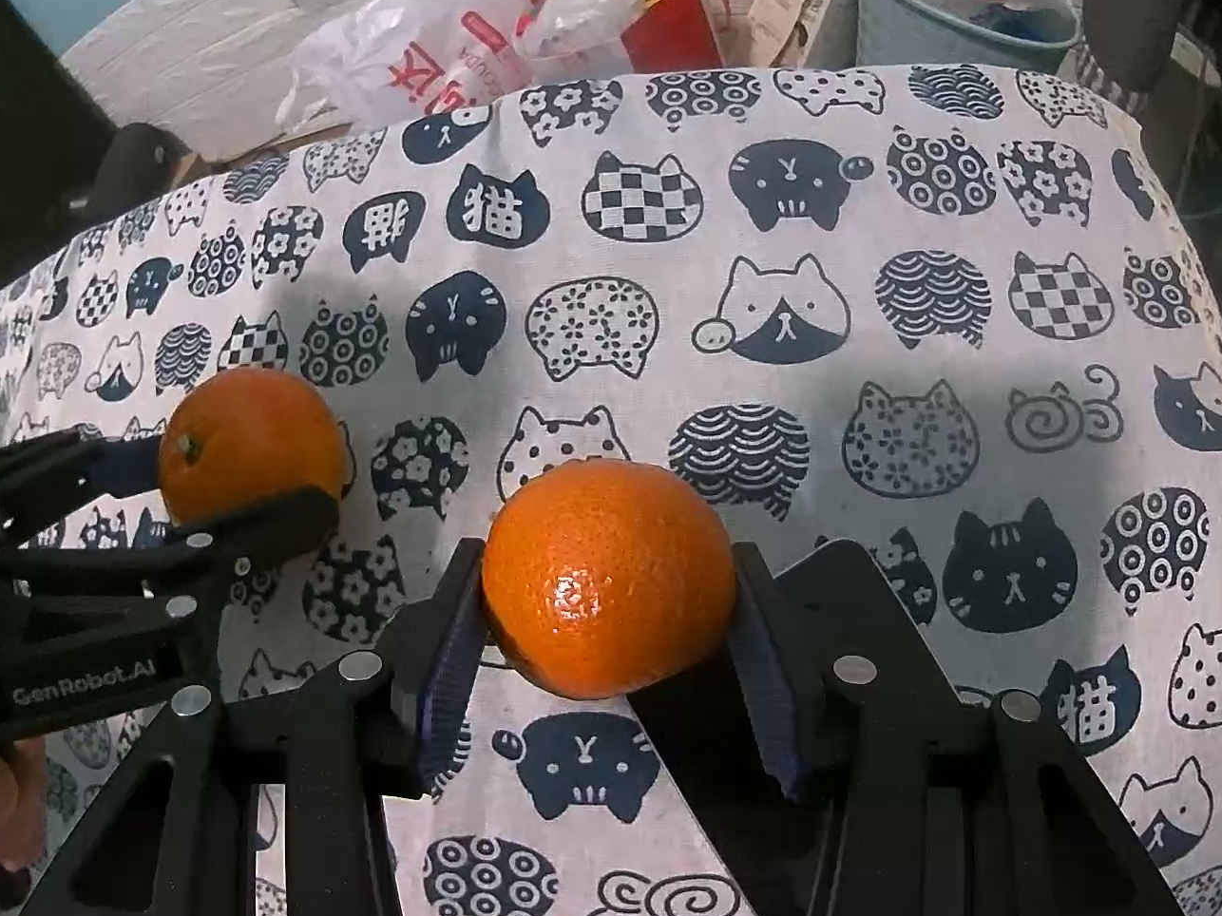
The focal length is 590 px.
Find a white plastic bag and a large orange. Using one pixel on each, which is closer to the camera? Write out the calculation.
White plastic bag: at (430, 47), depth ≈ 52.3 cm
Large orange: at (605, 562), depth ≈ 9.2 cm
Depths: 9.2 < 52.3
Answer: large orange
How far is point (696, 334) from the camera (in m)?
0.180
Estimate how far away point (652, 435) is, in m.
0.174
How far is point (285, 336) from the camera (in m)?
0.208
